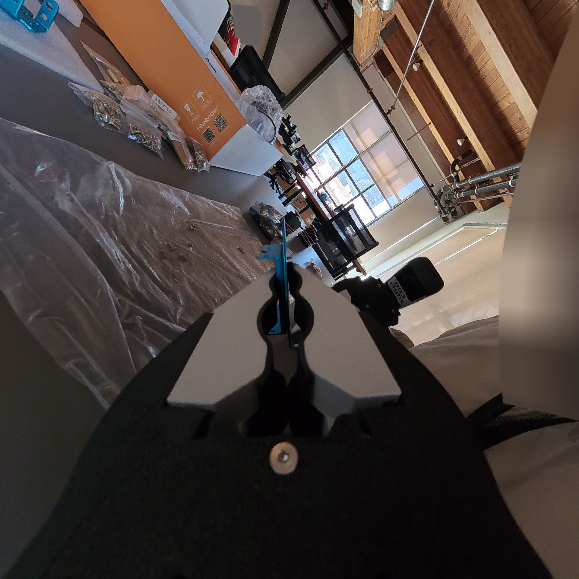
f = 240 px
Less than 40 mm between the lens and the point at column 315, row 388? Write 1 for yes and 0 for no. 0
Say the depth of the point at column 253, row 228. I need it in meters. 0.401
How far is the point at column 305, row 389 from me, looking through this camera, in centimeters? 7.8
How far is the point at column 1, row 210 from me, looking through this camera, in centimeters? 11.0
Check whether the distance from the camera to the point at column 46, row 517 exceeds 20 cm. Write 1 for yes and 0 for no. 0
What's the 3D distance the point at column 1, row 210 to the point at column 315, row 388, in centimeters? 15.7
